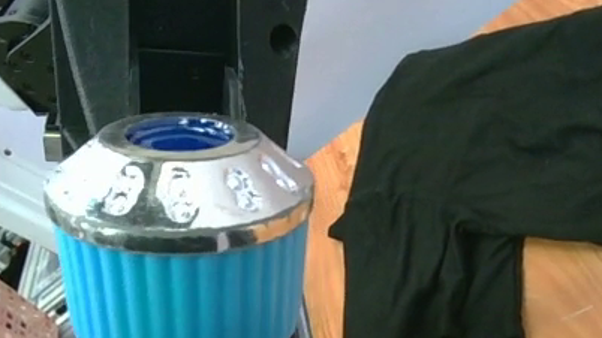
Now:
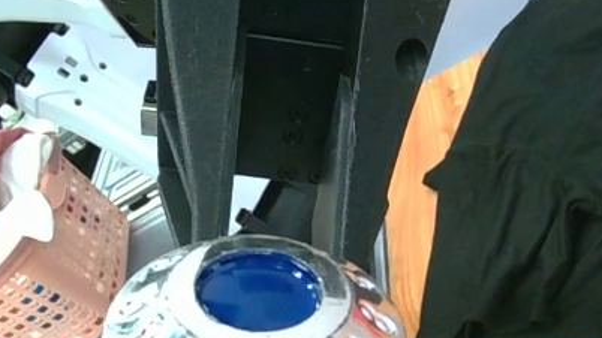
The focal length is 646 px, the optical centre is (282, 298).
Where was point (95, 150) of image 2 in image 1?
[18, 266]
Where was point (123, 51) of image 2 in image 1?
[26, 139]
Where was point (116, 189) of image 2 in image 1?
[42, 297]
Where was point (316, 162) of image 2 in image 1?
moved
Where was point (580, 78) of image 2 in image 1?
[449, 122]
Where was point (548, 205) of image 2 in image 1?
[440, 233]
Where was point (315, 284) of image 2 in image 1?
moved
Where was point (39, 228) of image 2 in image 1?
out of view
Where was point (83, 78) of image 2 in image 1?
out of view
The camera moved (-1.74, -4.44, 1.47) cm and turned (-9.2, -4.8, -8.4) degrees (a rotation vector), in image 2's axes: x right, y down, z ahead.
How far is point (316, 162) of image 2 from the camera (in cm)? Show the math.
In image 1: it moved, so can't triangulate
Depth by eye ≈ 19.6 cm
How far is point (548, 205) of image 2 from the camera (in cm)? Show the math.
In image 1: (440, 233)
Lens distortion: small
With the camera's turn undone = (440, 233) rotated by (9.2, 4.8, 8.4) degrees = (520, 152)
Disparity in y = 152 - 205 = -53 px
Pixels from centre = 152 - 298 = -146 px
Depth = (focal length × move down - pixels from centre × move ahead) / disparity = (646 × (-4.44) - (-146) × 1.47) / (-53) = (-2868.24 - (-214.62)) / (-53) = -2653.62 / (-53) = 50.1 cm
